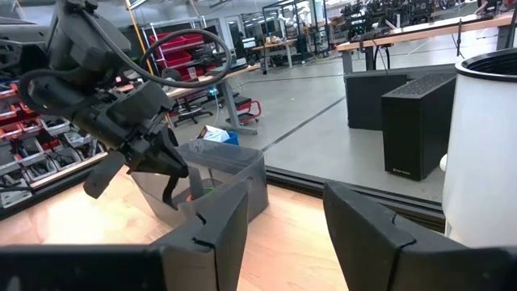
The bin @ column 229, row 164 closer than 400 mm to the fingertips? Yep.
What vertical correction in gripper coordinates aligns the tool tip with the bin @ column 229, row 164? Go 128 mm down.
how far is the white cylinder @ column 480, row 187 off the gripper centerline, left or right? 98 mm to the right, approximately.
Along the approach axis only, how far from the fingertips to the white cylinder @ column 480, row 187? That'd be 18 mm.
